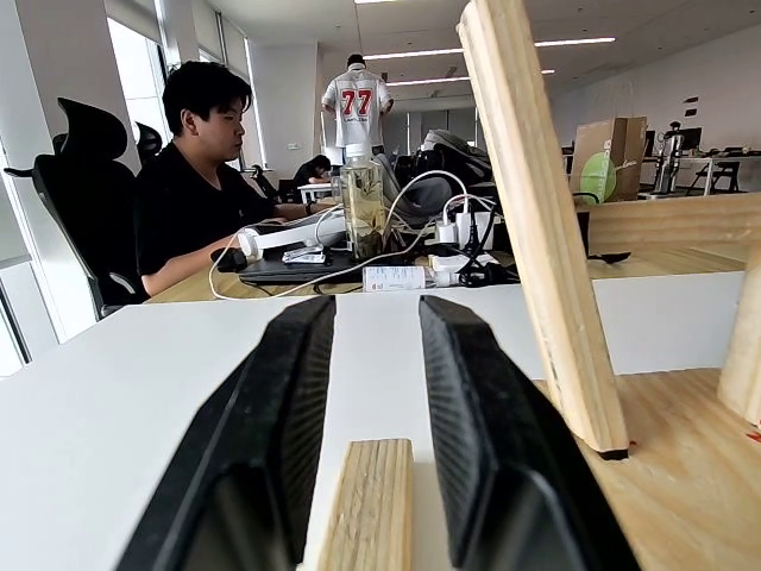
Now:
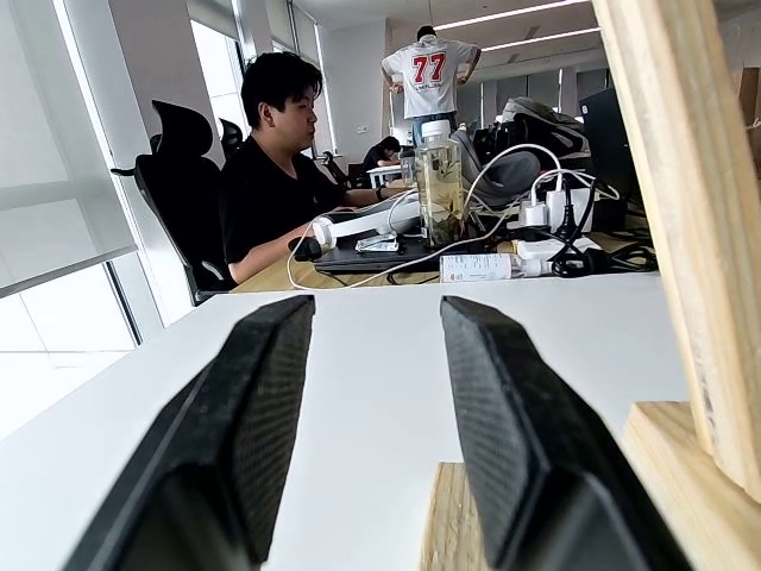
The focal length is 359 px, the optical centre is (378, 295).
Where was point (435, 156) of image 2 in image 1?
[359, 175]
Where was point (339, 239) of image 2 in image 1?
[265, 251]
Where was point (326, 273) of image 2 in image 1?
[251, 283]
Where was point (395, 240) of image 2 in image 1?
[322, 253]
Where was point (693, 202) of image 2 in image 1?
[531, 216]
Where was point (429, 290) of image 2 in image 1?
[355, 299]
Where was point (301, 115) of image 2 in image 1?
[227, 127]
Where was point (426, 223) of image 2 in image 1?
[351, 237]
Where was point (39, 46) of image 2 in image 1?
out of view
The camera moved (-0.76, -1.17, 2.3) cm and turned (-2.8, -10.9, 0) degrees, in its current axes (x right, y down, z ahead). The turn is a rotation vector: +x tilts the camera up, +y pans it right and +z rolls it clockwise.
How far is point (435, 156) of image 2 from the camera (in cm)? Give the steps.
Same point in image 1: (359, 175)
Lens distortion: small
Corrected for the turn = (359, 175) rotated by (2.8, 10.9, 0) degrees = (428, 154)
Disparity in x = 428 − 435 = -7 px, too small to triangulate
Depth by eye ≈ 52.9 cm
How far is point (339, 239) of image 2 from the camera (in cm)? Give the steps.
Same point in image 1: (265, 251)
Lens distortion: small
Corrected for the turn = (265, 251) rotated by (2.8, 10.9, 0) degrees = (336, 235)
Disparity in y = 235 − 239 = -4 px, too small to triangulate
Depth by eye ≈ 70.6 cm
